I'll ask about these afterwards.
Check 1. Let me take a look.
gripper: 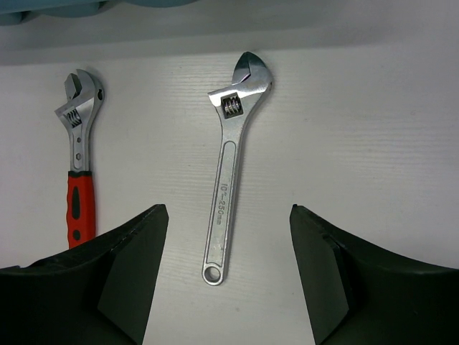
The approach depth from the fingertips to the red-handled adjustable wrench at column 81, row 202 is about 0.112 m.
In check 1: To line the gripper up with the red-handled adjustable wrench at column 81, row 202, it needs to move 0.178 m left.
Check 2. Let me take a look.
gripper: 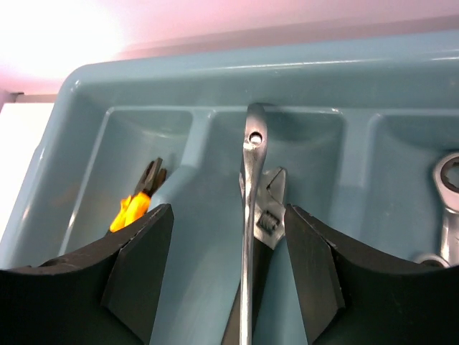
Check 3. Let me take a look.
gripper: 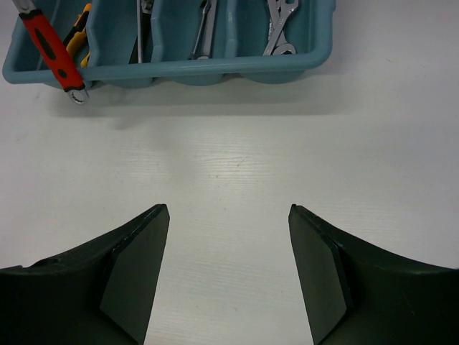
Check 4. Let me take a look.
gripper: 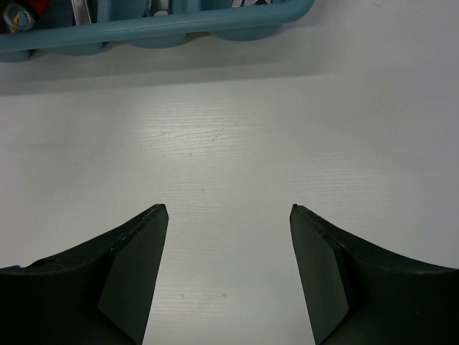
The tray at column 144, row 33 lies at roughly 0.304 m from the camera.
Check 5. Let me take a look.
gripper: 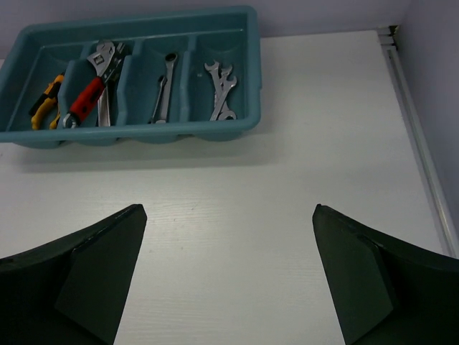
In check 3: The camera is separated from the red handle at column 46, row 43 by 0.366 m.
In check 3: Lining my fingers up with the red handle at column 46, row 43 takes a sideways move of 0.239 m left.
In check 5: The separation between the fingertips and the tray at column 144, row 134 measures 0.350 m.
